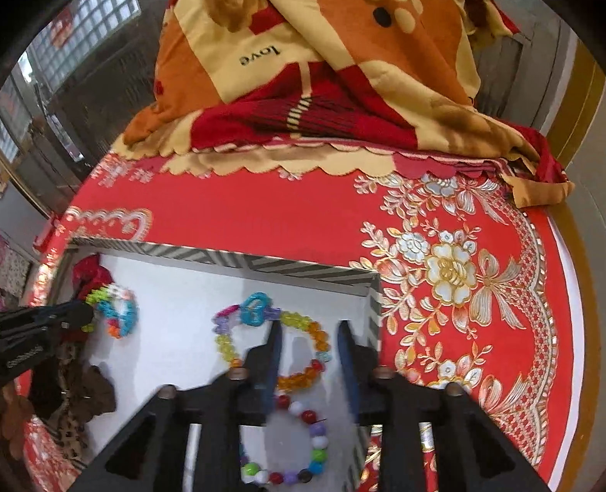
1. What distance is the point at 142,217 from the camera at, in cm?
About 22.7 cm.
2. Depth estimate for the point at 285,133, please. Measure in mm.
About 257 mm from the camera.
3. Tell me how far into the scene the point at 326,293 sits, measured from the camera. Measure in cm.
The depth is 15.9 cm.
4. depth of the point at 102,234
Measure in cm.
Roughly 22.6 cm from the viewpoint.
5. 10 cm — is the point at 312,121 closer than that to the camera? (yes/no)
No
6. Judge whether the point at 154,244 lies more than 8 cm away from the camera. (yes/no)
Yes
